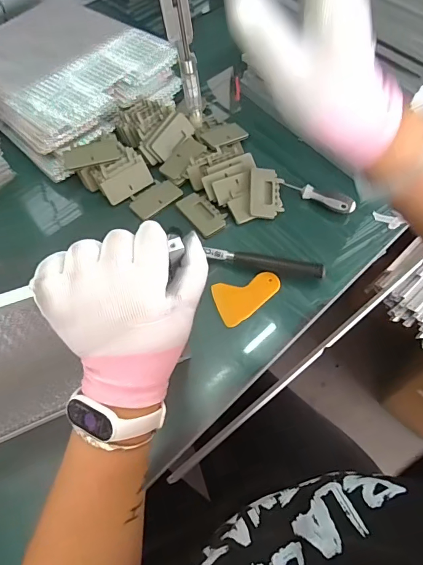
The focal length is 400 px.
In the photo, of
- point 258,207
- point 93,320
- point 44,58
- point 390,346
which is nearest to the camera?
point 93,320

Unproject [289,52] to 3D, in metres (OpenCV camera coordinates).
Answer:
(0.048, -0.141, 0.248)

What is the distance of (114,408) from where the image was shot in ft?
0.960

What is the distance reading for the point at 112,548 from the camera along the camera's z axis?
30.5 cm

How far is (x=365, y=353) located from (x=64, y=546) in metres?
1.360

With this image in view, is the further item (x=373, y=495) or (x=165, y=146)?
(x=165, y=146)

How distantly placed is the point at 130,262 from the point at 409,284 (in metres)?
0.637

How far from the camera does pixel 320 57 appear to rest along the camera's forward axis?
0.795ft

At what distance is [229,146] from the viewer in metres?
0.726

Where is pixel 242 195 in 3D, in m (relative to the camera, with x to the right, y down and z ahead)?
(0.051, -0.144, 0.668)

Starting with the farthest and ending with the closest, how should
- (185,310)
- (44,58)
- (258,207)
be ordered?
(44,58) > (258,207) > (185,310)

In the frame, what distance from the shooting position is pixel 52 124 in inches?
24.98

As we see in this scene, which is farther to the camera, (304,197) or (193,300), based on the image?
(304,197)

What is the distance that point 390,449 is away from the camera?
3.840 feet

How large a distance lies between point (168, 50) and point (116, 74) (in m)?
0.109

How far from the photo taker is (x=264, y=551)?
0.961 ft

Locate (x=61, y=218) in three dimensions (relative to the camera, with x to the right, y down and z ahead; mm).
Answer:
(-502, -215, 1351)

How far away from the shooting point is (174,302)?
287 mm

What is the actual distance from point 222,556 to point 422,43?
1.834 feet

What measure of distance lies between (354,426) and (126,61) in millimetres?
1100

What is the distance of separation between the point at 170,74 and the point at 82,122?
8.25 inches

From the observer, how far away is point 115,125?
71.5 cm

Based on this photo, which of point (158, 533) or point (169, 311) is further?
point (158, 533)
